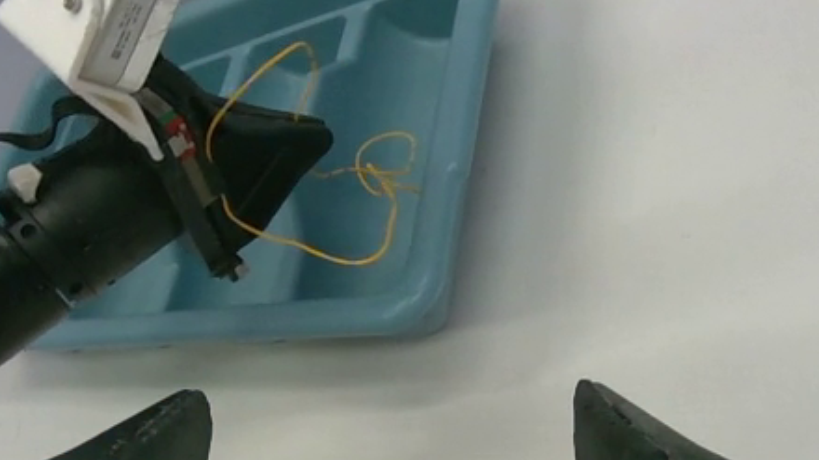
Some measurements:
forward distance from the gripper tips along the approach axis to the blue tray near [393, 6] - 417 mm
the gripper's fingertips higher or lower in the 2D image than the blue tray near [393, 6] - lower
